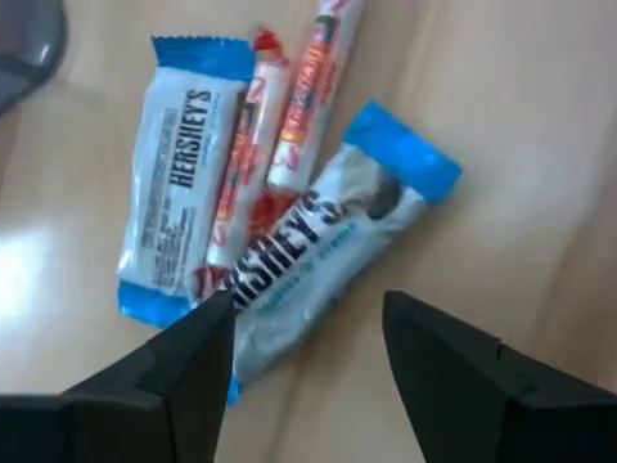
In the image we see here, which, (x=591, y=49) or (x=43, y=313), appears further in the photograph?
(x=43, y=313)

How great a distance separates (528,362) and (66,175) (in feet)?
0.510

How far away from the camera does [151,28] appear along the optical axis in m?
0.140

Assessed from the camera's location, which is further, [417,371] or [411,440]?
[411,440]

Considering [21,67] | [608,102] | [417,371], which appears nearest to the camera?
[417,371]

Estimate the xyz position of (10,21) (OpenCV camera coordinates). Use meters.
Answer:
(-0.110, -0.078, 0.144)

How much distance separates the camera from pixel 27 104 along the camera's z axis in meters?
0.154

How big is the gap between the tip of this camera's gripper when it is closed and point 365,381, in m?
0.031

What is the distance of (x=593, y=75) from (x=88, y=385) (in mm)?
130

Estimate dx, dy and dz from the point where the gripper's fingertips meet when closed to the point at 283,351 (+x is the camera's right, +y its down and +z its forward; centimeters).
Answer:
(-0.8, 1.4, 0.6)

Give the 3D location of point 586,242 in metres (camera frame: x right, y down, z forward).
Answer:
(0.069, 0.003, 0.109)

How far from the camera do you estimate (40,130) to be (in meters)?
0.153

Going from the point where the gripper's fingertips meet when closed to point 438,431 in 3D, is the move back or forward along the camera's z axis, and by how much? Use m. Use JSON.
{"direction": "back", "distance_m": 0.030}

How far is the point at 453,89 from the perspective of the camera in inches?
4.60

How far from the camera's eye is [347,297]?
12.3 cm

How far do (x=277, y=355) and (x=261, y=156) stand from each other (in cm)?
5.7

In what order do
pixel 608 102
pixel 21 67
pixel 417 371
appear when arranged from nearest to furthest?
pixel 417 371 < pixel 608 102 < pixel 21 67

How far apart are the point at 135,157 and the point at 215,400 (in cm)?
8.2

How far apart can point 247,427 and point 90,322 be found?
0.227 ft

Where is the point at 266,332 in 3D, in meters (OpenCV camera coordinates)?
(-0.012, 0.028, 0.114)

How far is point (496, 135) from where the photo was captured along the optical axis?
114mm

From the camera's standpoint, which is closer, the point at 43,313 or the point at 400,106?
the point at 400,106

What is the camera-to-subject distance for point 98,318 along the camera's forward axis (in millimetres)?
145

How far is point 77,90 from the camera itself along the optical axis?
148mm

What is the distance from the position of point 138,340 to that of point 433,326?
0.103 metres

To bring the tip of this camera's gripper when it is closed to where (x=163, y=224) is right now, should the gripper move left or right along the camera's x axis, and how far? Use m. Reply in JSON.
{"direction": "left", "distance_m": 0.045}

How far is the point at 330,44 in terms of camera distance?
0.117m
